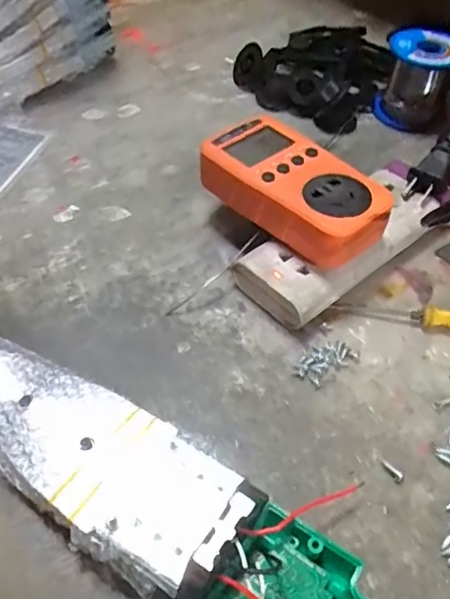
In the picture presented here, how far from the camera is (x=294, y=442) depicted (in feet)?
0.971

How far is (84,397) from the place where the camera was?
0.927ft

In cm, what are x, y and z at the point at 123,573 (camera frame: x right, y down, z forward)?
(-4.5, 12.3, 22.9)

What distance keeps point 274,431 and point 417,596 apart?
10.7cm

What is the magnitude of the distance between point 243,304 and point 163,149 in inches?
7.15

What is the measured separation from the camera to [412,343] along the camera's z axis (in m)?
0.344

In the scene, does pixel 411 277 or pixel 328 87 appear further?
pixel 328 87

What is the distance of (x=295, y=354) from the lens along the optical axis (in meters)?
0.333

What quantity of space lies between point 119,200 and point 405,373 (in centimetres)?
24.5

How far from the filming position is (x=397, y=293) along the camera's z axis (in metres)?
0.371

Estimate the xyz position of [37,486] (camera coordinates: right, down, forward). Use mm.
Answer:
(-91, 91, 249)

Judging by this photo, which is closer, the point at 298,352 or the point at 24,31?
the point at 298,352

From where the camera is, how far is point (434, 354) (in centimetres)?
34.0

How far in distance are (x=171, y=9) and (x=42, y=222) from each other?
35.2 cm

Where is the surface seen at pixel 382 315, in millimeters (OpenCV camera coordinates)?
(105, 11, 357)

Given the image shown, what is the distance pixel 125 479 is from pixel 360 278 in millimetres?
204

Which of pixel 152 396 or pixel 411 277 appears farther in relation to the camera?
pixel 411 277

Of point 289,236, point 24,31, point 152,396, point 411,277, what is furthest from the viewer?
point 24,31

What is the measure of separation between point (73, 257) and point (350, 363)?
20.5 cm

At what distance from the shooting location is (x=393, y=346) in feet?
1.117

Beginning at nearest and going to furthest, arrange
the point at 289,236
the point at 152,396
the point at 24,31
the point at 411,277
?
1. the point at 152,396
2. the point at 289,236
3. the point at 411,277
4. the point at 24,31

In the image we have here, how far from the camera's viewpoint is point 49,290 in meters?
0.356

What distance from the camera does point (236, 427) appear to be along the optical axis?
0.983 feet
